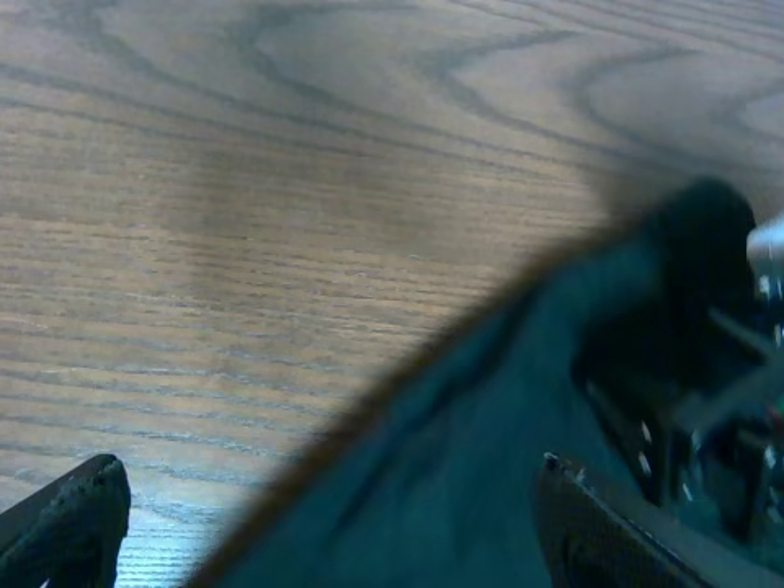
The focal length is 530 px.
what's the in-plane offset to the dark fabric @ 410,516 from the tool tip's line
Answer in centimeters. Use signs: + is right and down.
[4.0, 14.3]
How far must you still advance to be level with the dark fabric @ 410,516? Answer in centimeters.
11.7
